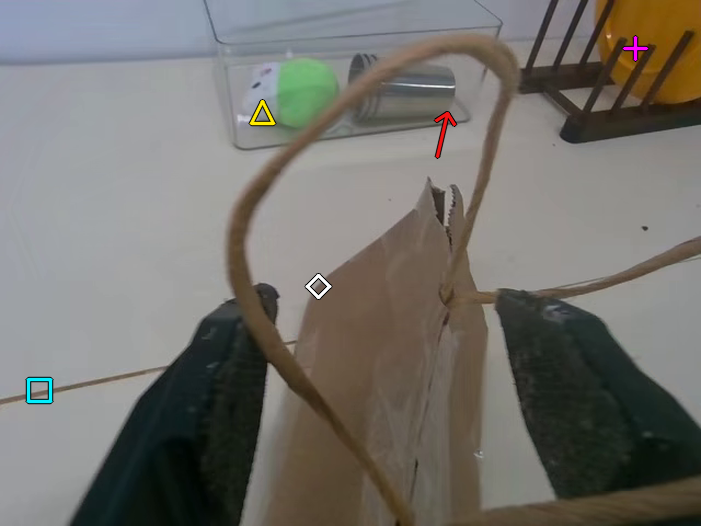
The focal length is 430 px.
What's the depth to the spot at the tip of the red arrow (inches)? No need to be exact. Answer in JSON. {"estimate_in": 17}
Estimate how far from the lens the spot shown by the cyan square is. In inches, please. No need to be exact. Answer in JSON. {"estimate_in": 9}
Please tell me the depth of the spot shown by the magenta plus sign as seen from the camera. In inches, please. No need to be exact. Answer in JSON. {"estimate_in": 17}
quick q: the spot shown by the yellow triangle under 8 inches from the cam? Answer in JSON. {"estimate": false}
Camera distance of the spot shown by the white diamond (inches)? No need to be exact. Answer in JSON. {"estimate_in": 11}
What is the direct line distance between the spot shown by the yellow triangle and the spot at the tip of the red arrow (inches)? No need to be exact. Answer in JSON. {"estimate_in": 7}
